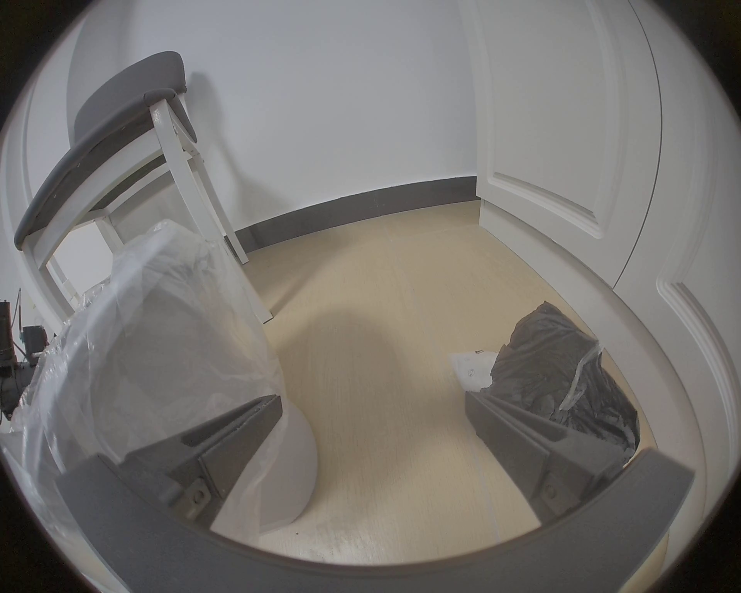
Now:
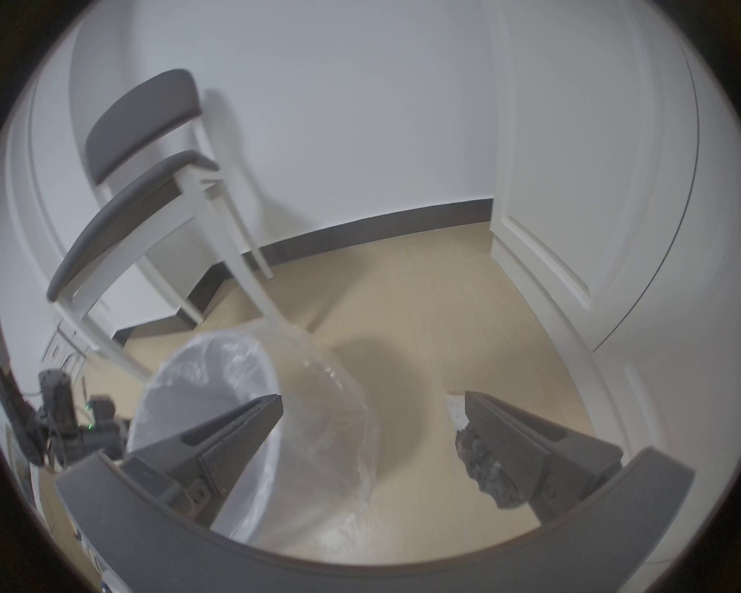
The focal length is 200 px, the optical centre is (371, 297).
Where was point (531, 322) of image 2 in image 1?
[533, 278]
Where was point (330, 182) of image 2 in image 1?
[310, 159]
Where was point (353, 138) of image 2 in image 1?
[333, 114]
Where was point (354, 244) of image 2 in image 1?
[335, 226]
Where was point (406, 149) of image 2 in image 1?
[386, 125]
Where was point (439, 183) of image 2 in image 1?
[420, 160]
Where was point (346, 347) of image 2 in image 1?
[322, 316]
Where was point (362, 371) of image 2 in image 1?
[341, 340]
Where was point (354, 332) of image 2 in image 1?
[331, 300]
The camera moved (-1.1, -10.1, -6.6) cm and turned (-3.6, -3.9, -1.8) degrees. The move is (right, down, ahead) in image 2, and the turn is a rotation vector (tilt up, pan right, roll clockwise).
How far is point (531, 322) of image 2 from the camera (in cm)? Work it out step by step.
Same point in image 1: (533, 278)
Lens distortion: too large to triangulate
Depth ≈ 37.0 cm
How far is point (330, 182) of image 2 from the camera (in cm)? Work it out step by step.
Same point in image 1: (310, 159)
Lens distortion: too large to triangulate
Depth ≈ 58.2 cm
